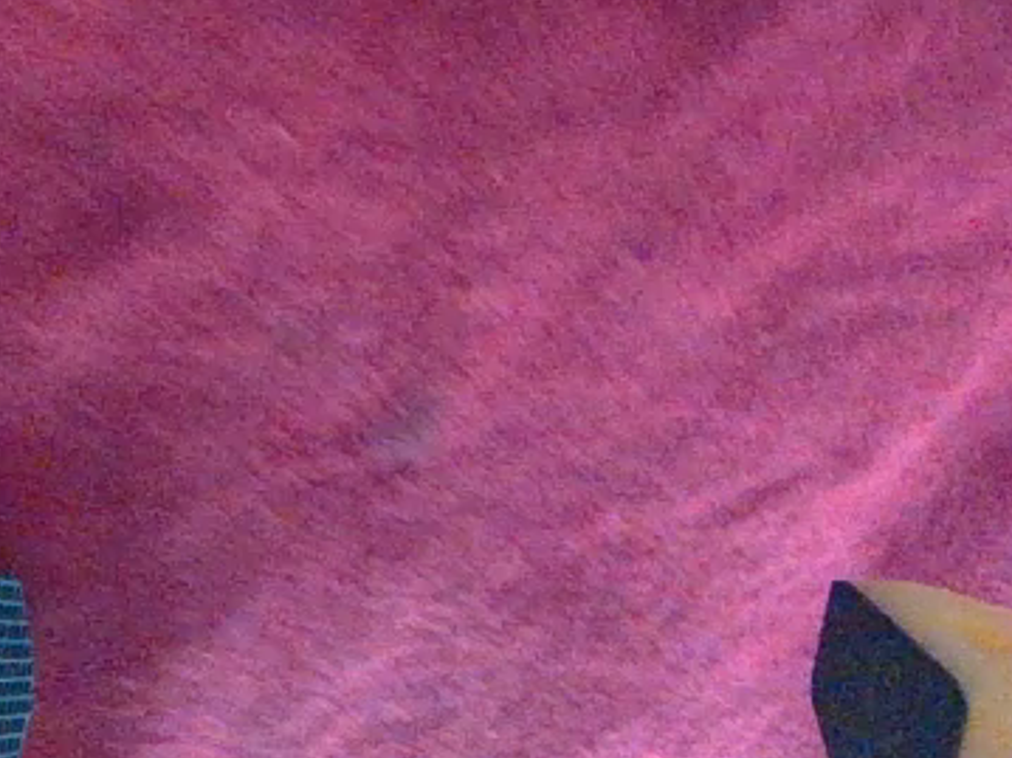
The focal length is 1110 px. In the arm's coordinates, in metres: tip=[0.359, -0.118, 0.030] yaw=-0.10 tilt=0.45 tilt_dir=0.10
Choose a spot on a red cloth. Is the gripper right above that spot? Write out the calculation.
Red cloth: pixel (528, 114)
Going straight down, the gripper lands at: (349, 462)
Gap right in the picture ≈ 0.016 m
Gap up in the picture ≈ 0.035 m
Picture right, in the arm's axes = (cos(yaw), sin(yaw)) = (cos(-0.10), sin(-0.10)) = (0.995, -0.100)
Picture up, in the arm's axes = (-sin(yaw), cos(yaw)) = (0.100, 0.995)
Move = gap right × picture right + gap up × picture up = 0.016 × (0.995, -0.100) + 0.035 × (0.100, 0.995) = (0.019, 0.033) m
New position = tip + move = (0.359, -0.118) + (0.019, 0.033) = (0.378, -0.085) m
Length of the move = √(0.019² + 0.033²) = 0.038 m
Lined up (within 0.02 m)? 0.038 ≥ 0.02, so no
